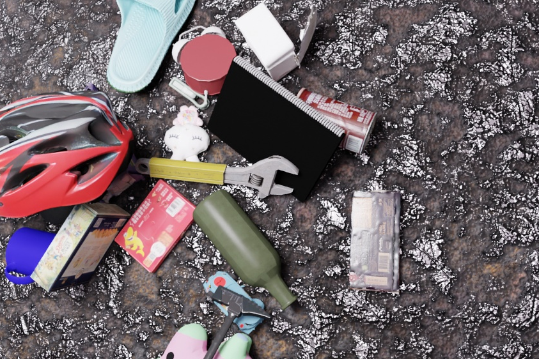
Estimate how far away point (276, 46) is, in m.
0.87
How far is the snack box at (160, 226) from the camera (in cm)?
99.0
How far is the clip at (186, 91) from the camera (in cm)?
100.0
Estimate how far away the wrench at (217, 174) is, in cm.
94.3
